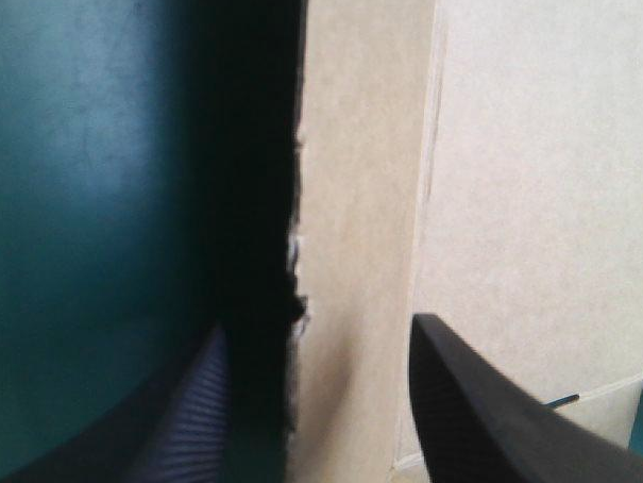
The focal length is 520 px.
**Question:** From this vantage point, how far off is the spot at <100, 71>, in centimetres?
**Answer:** 13.4

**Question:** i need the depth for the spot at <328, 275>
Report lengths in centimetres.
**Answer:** 11.5

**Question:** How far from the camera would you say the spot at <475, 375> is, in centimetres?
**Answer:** 9.0

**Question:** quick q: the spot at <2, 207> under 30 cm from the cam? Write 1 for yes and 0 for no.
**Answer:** 1

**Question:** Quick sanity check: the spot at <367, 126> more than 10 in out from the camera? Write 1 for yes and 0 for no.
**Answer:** 0

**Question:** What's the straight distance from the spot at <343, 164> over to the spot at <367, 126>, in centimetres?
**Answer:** 1.6

